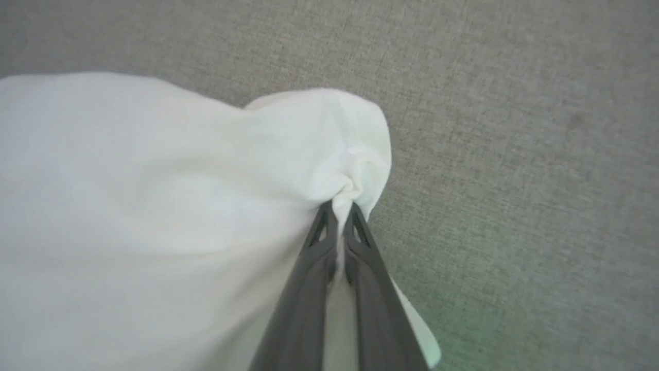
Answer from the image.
> How far from the spot at pixel (x=188, y=36) is the spot at pixel (x=455, y=41) (inches)? Roughly is fine.
about 4 inches
> How far off is the spot at pixel (x=576, y=171) from whoever took this picture (inches)? Roughly is fine.
about 3 inches
> How long would a straight line from the spot at pixel (x=301, y=46) to the spot at pixel (x=576, y=171) be (inches)? Roughly is fine.
about 4 inches
> How far off is the spot at pixel (x=390, y=186) from whoever took this picture (inches)? Roughly is fine.
about 4 inches
> Give the depth of the spot at pixel (x=508, y=63) relative to the camera. (in inches) Roughly is fine.
about 4 inches
> What is the distance between the camera and the spot at pixel (x=301, y=46) (inches)? Roughly is fine.
about 4 inches
> Work out how far the spot at pixel (x=188, y=36) is from the camera's viewpoint. (in inches) Roughly is fine.
about 4 inches
> what is distance of the spot at pixel (x=566, y=216) to the camera
(in inches) Roughly is fine.
about 3 inches
